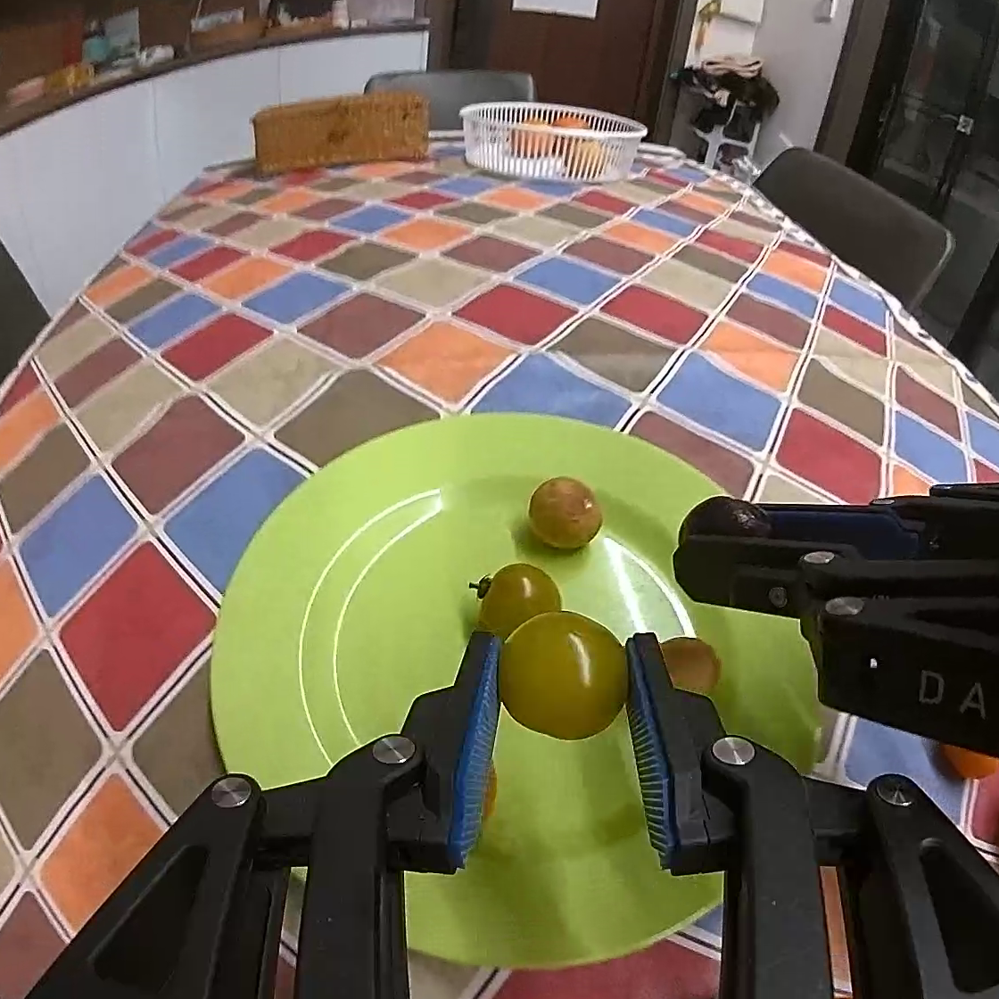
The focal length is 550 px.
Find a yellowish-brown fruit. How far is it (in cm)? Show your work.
Pixel: (563, 512)
Endpoints: (528, 514), (602, 514)
Size in the image = 602 - 528 = 74 px
Physical size: about 2.9 cm
Distance = focal length * physical size / size in the image = 550 * 2.9 / 74 = 21.6 cm
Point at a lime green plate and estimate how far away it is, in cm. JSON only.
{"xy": [355, 616], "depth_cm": 19.0}
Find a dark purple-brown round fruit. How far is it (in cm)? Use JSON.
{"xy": [734, 517], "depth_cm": 14.6}
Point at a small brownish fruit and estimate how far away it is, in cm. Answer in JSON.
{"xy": [693, 664], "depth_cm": 17.2}
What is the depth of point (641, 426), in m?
0.292
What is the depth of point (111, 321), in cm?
32.4
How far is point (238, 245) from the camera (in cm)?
41.9
